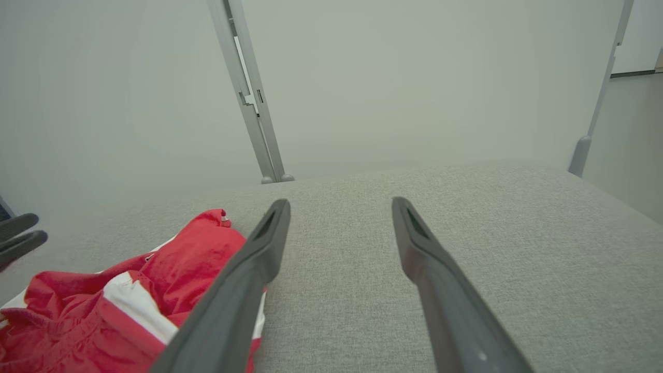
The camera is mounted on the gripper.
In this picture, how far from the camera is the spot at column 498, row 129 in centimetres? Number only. 73.4
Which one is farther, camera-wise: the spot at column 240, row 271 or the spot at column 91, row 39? spot at column 91, row 39
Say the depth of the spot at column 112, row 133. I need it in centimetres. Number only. 75.5
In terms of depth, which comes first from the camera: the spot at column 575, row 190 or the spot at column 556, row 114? spot at column 575, row 190
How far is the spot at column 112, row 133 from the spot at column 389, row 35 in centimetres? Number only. 84.5
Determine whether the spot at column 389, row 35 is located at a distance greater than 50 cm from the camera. yes
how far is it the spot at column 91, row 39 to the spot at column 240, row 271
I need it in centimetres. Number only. 91.8
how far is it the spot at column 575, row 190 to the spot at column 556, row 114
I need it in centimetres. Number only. 53.8
